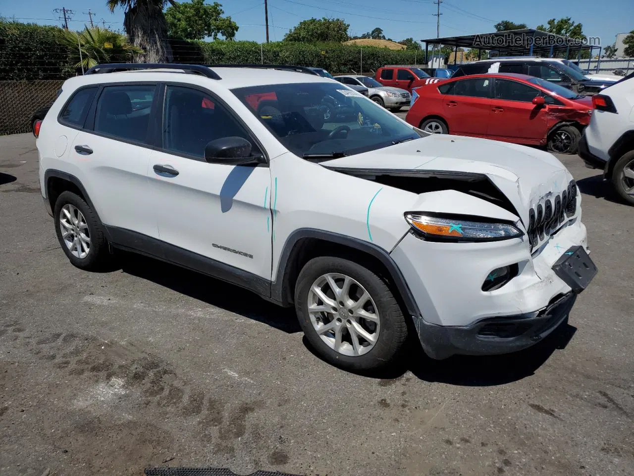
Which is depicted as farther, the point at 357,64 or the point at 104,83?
the point at 357,64

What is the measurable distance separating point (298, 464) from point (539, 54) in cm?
3595

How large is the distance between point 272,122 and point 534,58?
14.5m

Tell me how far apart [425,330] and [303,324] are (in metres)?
0.86

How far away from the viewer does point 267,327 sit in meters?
4.02

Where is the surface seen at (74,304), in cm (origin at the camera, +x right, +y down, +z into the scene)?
(-199, 54, 446)

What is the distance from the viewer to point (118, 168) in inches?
169

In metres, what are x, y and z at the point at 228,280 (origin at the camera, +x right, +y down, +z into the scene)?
(-0.62, 0.30, 3.79)

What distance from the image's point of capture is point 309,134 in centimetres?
369

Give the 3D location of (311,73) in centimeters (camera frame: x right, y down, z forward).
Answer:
(-5, -143, 471)

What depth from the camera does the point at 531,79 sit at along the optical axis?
421 inches

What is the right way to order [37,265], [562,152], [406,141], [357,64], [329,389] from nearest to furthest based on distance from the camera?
[329,389]
[406,141]
[37,265]
[562,152]
[357,64]

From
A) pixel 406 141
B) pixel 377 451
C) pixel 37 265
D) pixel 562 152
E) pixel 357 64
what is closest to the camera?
pixel 377 451

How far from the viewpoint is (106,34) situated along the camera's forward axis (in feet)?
62.0

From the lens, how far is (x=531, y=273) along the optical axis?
2.91 meters

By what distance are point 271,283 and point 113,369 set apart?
115cm

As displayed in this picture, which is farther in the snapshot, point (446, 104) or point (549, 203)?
point (446, 104)

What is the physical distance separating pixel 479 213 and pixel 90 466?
7.58 ft

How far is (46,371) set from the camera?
348 cm

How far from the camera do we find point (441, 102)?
11242 millimetres

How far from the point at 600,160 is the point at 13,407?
7.16 meters

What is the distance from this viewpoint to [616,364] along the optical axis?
341cm
